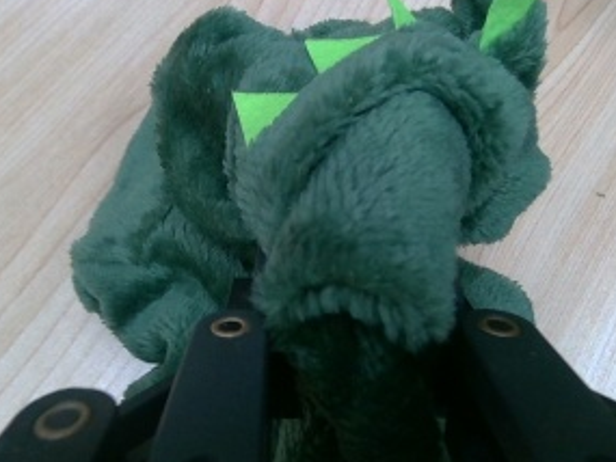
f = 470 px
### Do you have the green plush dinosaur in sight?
Yes

